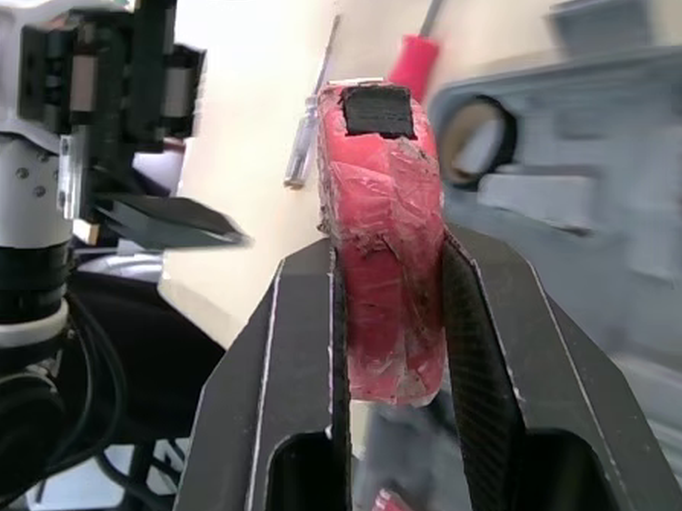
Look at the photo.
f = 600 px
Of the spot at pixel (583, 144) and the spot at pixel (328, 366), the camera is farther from the spot at pixel (583, 144).
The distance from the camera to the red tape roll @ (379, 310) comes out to 91 millimetres.
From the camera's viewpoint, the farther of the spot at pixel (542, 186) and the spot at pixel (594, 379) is the spot at pixel (542, 186).
